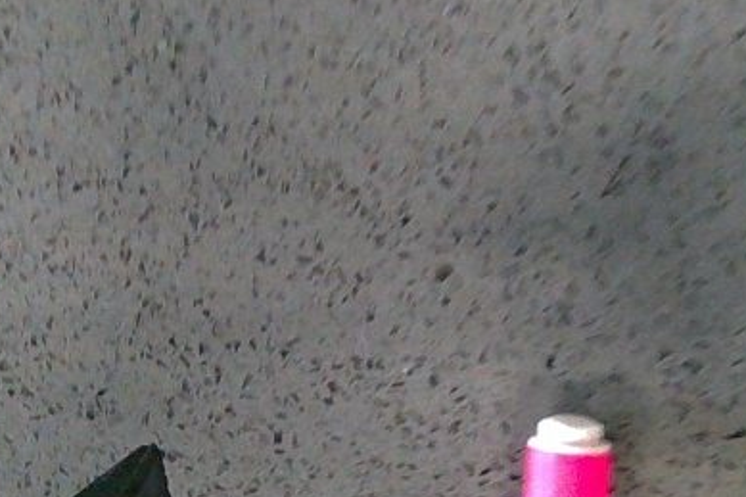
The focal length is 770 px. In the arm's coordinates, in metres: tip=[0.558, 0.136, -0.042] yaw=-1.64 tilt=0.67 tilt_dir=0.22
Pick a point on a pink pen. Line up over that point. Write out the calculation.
Pink pen: pixel (568, 459)
Spot straight below the gripper: (501, 445)
Error right in the image ~ 0.013 m
Error up in the image ~ -0.002 m
Image right, in the arm's axes = (cos(yaw), sin(yaw)) = (cos(-1.64), sin(-1.64)) = (-0.069, -0.998)
Image up, in the arm's axes = (-sin(yaw), cos(yaw)) = (0.998, -0.069)
Move = error right * image right + error up * image up = 0.013 * (-0.069, -0.998) + (-0.002) * (0.998, -0.069) = (-0.003, -0.013) m
Goal = tip + move = (0.558, 0.136) + (-0.003, -0.013) = (0.555, 0.123) m
Distance to move = sqrt((-0.003)**2 + (-0.013)**2) = 0.013 m
Lined up to begin with (within 0.02 m)? 0.013 < 0.02, so yes
